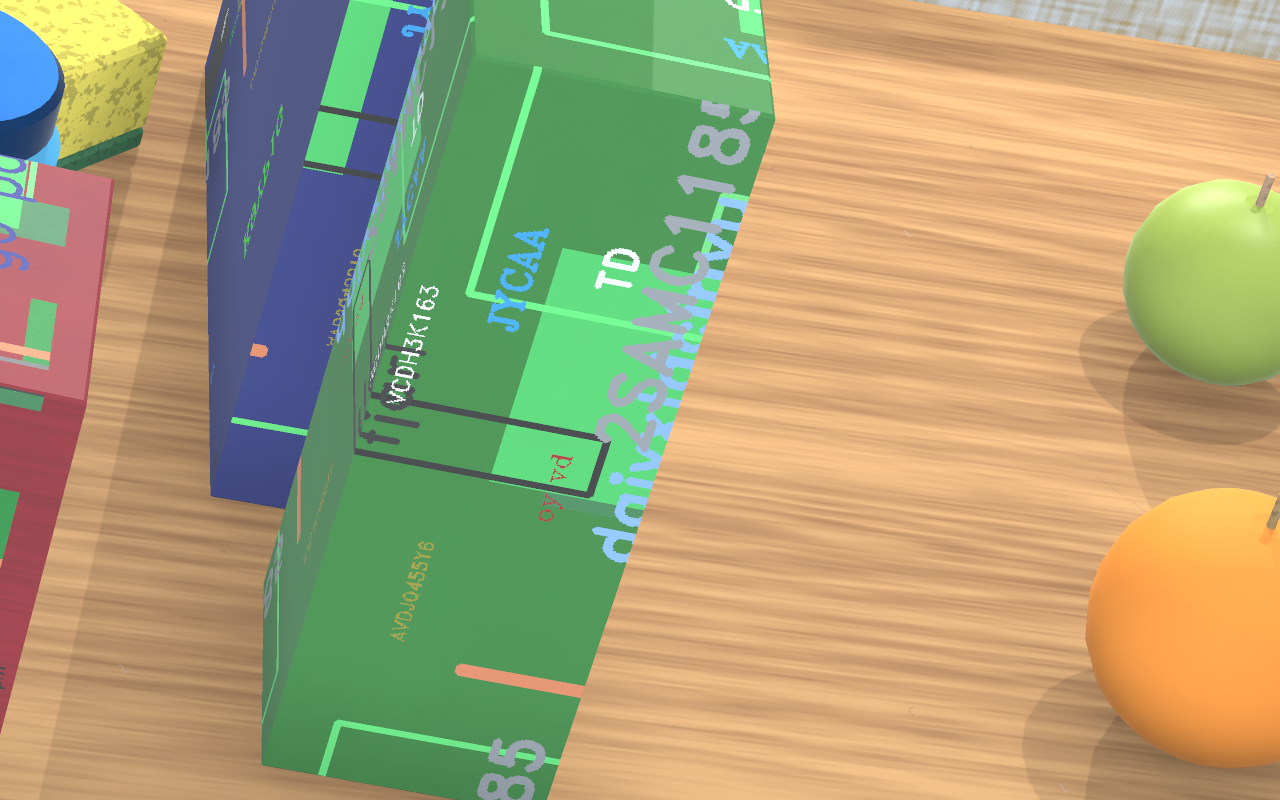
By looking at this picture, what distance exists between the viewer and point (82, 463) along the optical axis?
146.9 cm

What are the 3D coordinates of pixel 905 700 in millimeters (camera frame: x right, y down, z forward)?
(69, 78, 1481)

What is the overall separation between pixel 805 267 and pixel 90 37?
0.219m

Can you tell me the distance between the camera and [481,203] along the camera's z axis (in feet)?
4.252

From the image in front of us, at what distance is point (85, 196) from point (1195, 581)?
0.338m

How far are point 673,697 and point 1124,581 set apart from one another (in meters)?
0.119

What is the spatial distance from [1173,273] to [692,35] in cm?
33.9

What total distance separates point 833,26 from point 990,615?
28.5 cm

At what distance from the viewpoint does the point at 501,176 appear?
4.238ft

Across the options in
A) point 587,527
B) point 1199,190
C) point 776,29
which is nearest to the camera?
point 587,527

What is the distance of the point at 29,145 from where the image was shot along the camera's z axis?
4.586 feet

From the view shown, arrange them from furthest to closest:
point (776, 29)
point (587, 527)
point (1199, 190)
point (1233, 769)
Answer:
point (776, 29), point (1199, 190), point (1233, 769), point (587, 527)

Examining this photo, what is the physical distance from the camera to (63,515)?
1449 mm

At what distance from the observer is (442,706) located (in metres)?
1.381

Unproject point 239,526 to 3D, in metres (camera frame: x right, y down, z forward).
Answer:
(-0.102, 0.032, 1.465)

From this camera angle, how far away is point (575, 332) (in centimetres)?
131.8

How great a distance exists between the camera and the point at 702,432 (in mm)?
1554

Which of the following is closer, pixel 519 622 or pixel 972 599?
pixel 519 622

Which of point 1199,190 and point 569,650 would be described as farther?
point 1199,190

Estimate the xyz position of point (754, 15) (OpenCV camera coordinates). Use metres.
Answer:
(0.026, -0.088, 1.319)

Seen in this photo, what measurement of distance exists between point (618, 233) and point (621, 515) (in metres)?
0.080

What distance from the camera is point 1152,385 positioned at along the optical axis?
1.633 meters

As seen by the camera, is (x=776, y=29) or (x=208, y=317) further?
(x=776, y=29)
